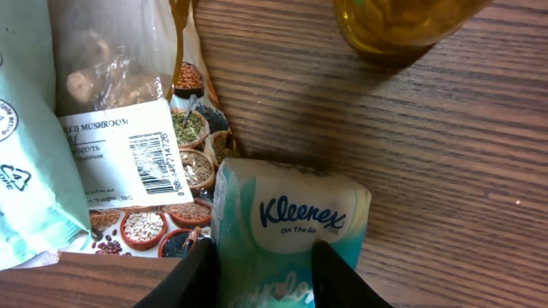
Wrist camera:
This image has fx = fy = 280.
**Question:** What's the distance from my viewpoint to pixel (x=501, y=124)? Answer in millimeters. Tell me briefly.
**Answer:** Along the camera's viewing axis, pixel (x=501, y=124) is 102 millimeters out.

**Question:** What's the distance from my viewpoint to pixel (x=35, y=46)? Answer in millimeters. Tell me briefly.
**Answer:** Along the camera's viewing axis, pixel (x=35, y=46) is 96 millimeters out.

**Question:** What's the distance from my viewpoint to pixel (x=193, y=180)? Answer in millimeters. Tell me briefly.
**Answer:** Along the camera's viewing axis, pixel (x=193, y=180) is 103 millimeters out.

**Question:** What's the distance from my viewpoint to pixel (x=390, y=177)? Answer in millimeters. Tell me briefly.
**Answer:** Along the camera's viewing axis, pixel (x=390, y=177) is 112 millimeters out.

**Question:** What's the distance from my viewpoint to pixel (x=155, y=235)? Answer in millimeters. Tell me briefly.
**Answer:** Along the camera's viewing axis, pixel (x=155, y=235) is 117 millimeters out.

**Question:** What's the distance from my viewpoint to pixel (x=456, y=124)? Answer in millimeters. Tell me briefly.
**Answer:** Along the camera's viewing axis, pixel (x=456, y=124) is 105 millimeters out.

